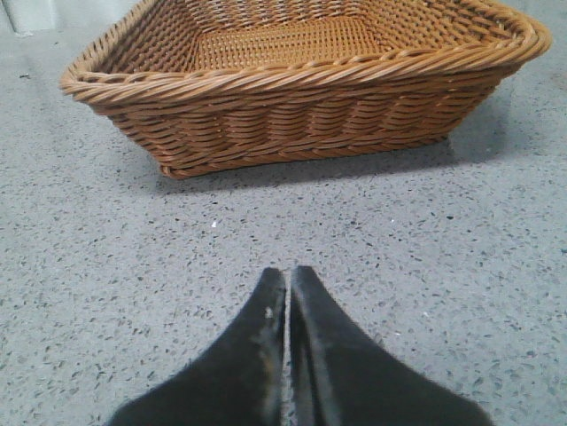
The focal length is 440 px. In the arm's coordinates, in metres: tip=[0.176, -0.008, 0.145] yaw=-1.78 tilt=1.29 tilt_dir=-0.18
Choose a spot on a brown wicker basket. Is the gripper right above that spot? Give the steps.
Brown wicker basket: at (301, 97)
Spot straight below the gripper: (288, 400)
Error right in the picture ≈ 0.009 m
Error up in the picture ≈ 0.121 m
Picture right, in the arm's axes = (cos(yaw), sin(yaw)) = (cos(-1.78), sin(-1.78)) = (-0.208, -0.978)
Picture up, in the arm's axes = (-sin(yaw), cos(yaw)) = (0.978, -0.208)
Move = error right × picture right + error up × picture up = 0.009 × (-0.208, -0.978) + 0.121 × (0.978, -0.208) = (0.116, -0.034) m
Goal = tip + move = (0.176, -0.008) + (0.116, -0.034) = (0.292, -0.042) m
Length of the move = √(0.116² + (-0.034)²) = 0.121 m
Lined up (within 0.02 m)? 0.121 ≥ 0.02, so no
